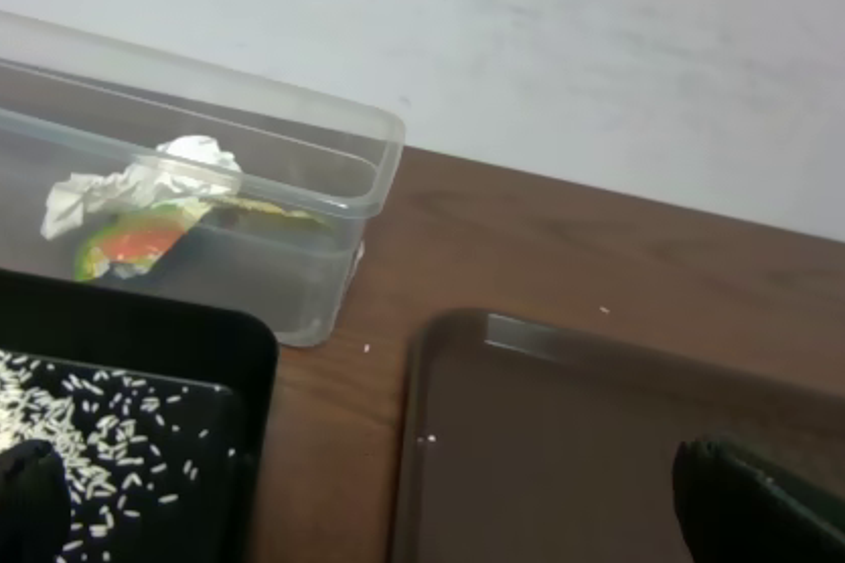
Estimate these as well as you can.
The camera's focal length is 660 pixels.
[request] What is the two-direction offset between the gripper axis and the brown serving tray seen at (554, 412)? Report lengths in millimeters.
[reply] 100 millimeters right, then 166 millimeters down
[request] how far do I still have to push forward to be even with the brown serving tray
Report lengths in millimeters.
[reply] 206 millimeters
